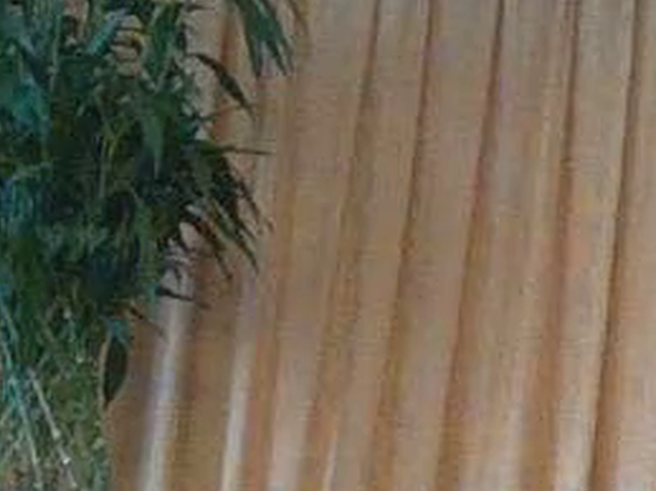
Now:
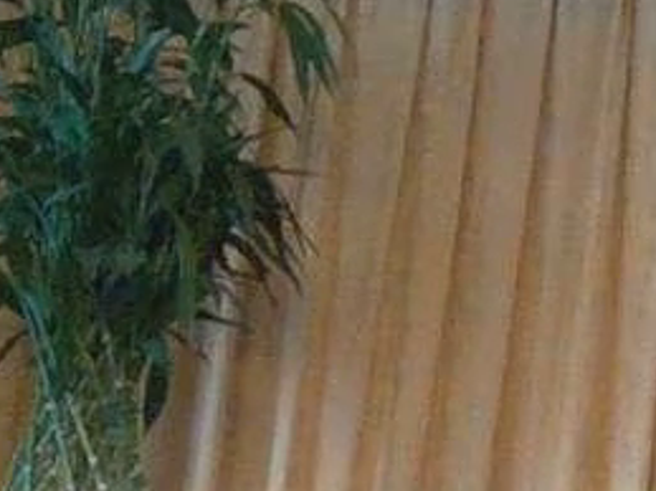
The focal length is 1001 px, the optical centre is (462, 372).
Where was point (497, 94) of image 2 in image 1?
[447, 76]
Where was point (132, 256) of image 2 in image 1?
[93, 234]
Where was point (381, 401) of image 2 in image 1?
[335, 375]
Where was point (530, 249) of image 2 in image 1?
[479, 227]
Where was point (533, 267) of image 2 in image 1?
[482, 244]
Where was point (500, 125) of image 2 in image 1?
[449, 106]
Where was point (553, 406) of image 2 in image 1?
[502, 378]
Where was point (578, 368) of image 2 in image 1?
[526, 342]
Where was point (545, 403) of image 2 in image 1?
[495, 376]
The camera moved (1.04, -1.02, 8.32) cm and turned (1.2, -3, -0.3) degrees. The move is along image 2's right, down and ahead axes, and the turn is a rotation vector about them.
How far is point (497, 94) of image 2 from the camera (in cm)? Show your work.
In image 1: (447, 76)
Lens distortion: small
Without the rotation = (447, 76) rotated by (-1.2, 3, 0.3) degrees = (501, 99)
Disparity in y = 99 - 94 = 5 px, too small to triangulate
Depth by eye ≈ 249.6 cm
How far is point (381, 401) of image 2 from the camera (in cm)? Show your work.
In image 1: (335, 375)
Lens distortion: small
Without the rotation = (335, 375) rotated by (-1.2, 3, 0.3) degrees = (388, 395)
Disparity in x = 388 - 381 = 7 px, too small to triangulate
Depth by eye ≈ 245.7 cm
